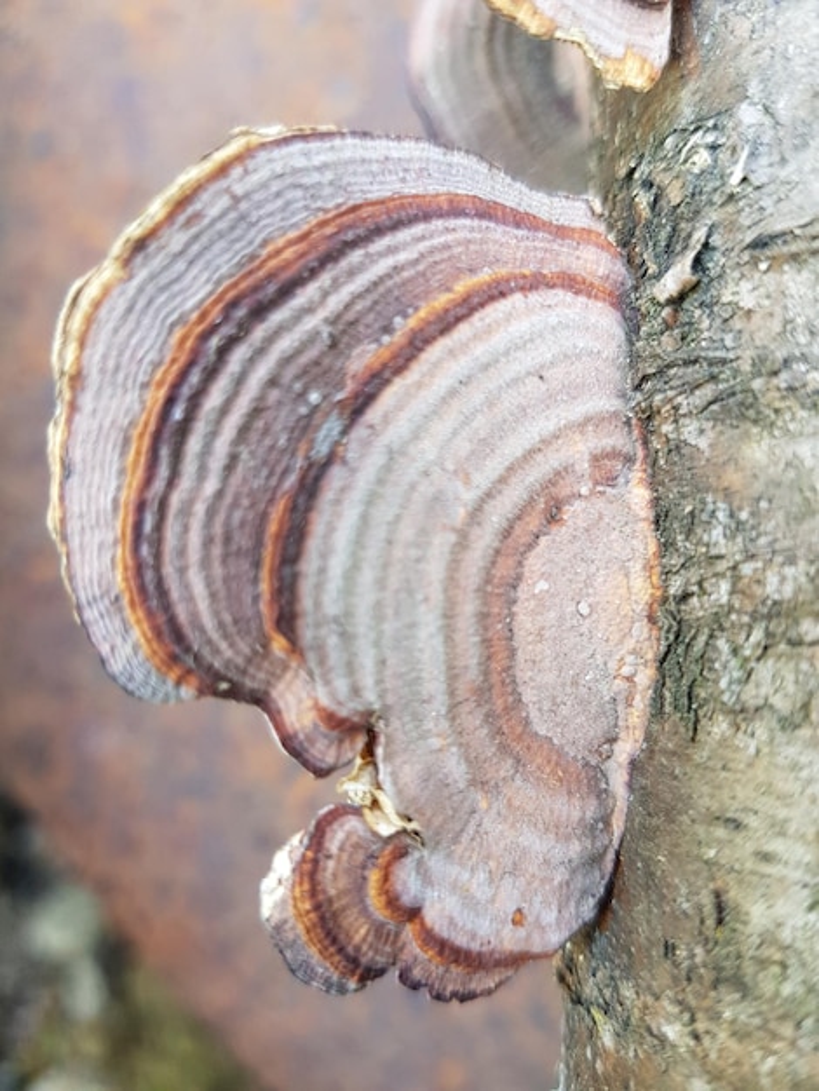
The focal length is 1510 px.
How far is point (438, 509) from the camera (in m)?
0.105
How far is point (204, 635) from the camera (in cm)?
10.7
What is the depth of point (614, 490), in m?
0.112
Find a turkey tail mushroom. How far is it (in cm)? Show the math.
Position in the image: (379, 528)
Edges: (267, 131), (497, 982)
Apparent size = √((497 - 267)² + (982 - 131)²) = 882 px
Physical size ≈ 6.2 cm
Depth = focal length · physical size / apparent size = 1510 · 6.2 / 882 = 10.6 cm
